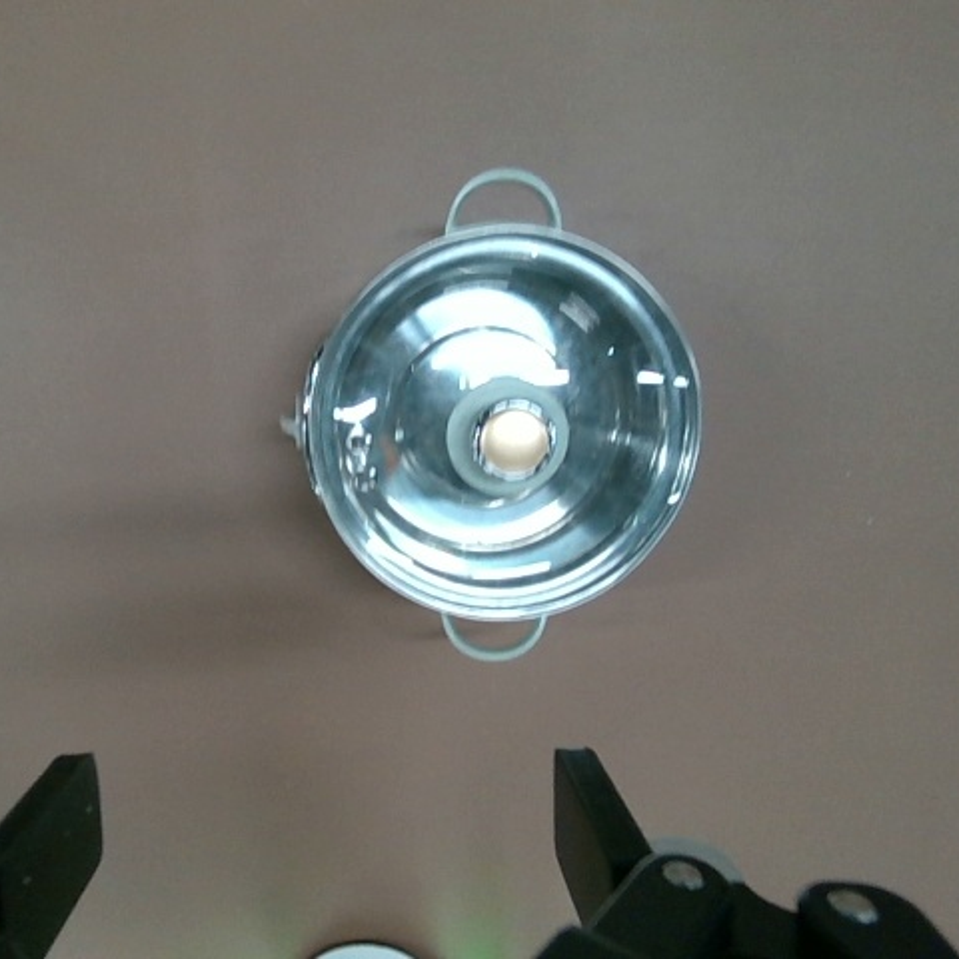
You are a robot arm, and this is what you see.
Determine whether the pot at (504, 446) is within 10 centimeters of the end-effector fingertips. No
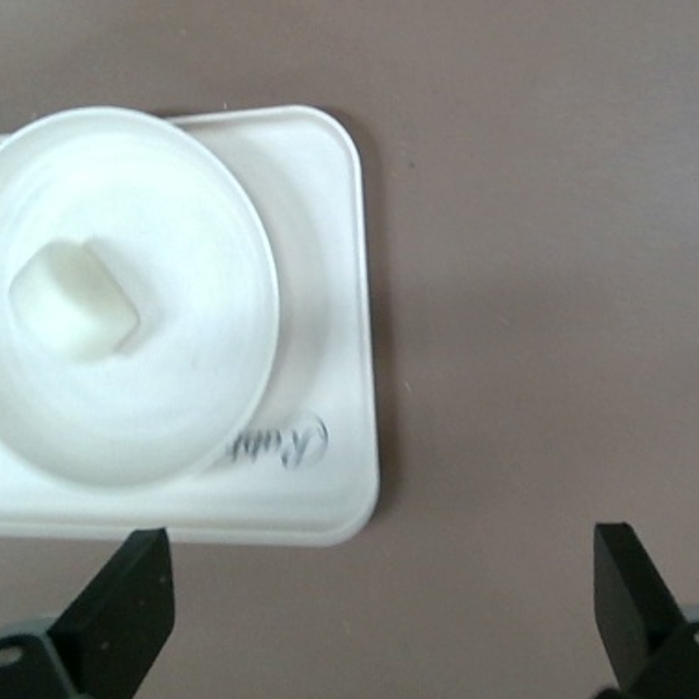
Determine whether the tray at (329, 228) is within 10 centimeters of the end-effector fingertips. No
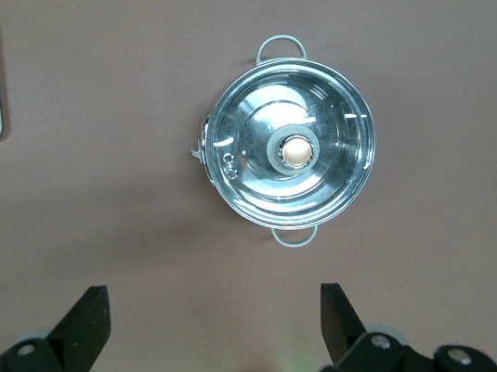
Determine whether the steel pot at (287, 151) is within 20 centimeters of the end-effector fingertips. No
